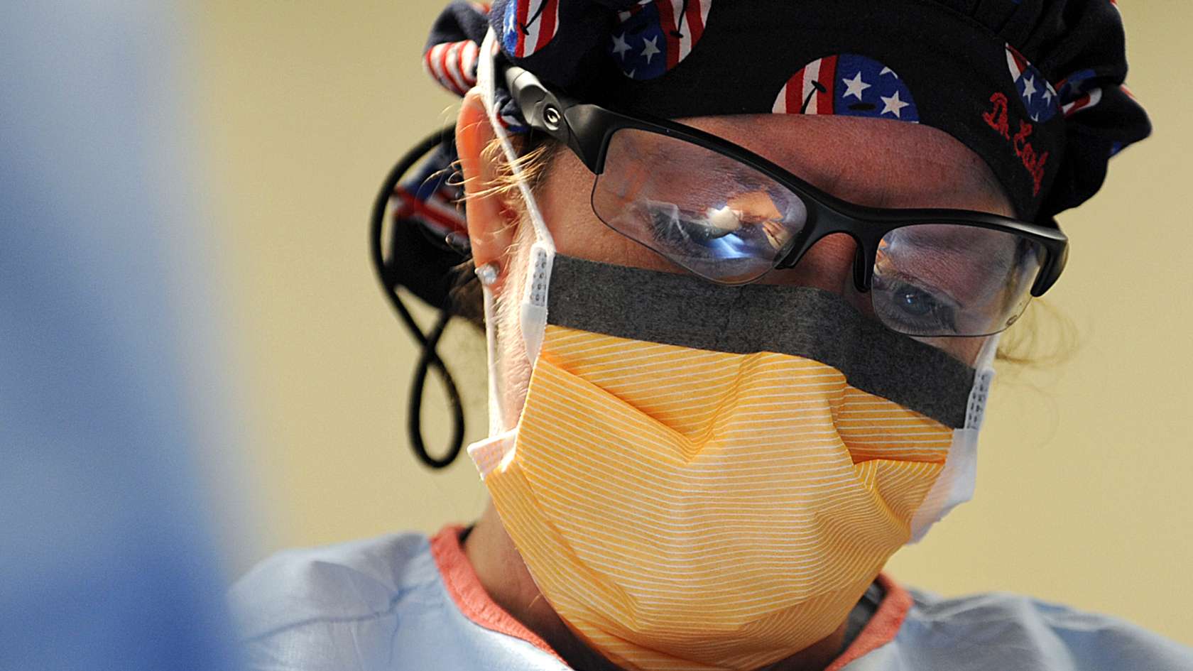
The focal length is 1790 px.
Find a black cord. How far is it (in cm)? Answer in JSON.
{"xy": [410, 320], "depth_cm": 62.8}
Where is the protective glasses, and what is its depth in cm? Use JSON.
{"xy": [791, 215], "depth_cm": 49.1}
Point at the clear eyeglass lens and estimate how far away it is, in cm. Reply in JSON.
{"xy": [694, 206], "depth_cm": 49.5}
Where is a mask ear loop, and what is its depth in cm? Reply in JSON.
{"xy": [537, 250], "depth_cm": 50.7}
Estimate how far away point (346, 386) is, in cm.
82.1
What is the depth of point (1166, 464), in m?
0.819
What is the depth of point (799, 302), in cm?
48.7
